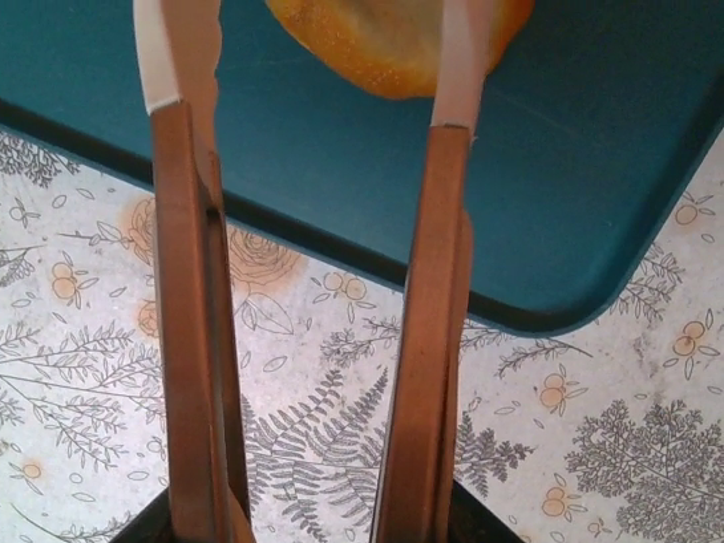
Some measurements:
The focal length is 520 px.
**Question:** Along the gripper's own up/down axis, how far is the teal tray at (601, 118) from the gripper's pointing line?
**Answer:** Up by 2.1 in

**Question:** Left or right: where is the teal tray at (601, 118) relative to the jaws?
**Answer:** Right

**Question:** From the wrist camera, does the floral cloth at (20, 428) show up left or right of the gripper?
**Answer:** Left

**Question:** From this vantage point, how far off is the teal tray at (601, 118)?
**Answer:** 7.8 in

**Question:** What's the depth of the floral cloth at (20, 428) in this frame?
**Answer:** 9.8 in

